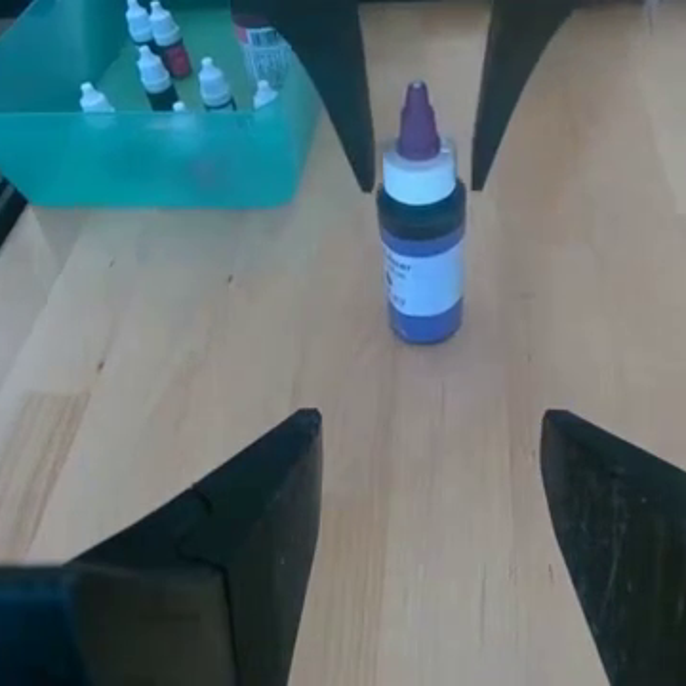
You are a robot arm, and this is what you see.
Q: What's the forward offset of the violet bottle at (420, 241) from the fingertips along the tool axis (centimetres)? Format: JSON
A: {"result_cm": 14.2}
